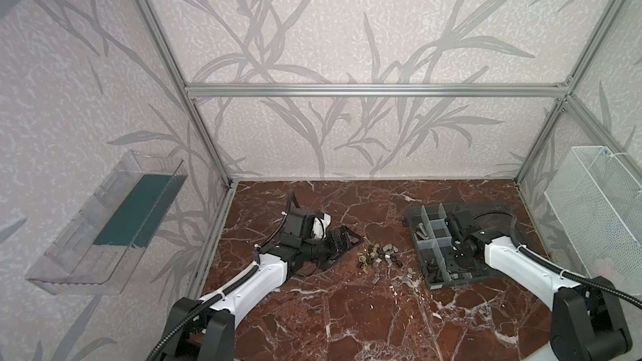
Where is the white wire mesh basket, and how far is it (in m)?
(637, 249), 0.618 m
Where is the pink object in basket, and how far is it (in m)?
(603, 268), 0.758 m
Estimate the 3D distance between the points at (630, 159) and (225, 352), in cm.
99.1
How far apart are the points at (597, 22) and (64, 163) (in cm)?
131.1
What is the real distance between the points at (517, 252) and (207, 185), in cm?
105.9
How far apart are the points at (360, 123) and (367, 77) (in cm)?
17.2
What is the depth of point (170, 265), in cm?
92.8
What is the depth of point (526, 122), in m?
1.092
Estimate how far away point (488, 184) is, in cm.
123.4
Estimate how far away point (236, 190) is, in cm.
122.0
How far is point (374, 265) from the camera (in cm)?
99.6
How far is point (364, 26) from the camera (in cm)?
85.0
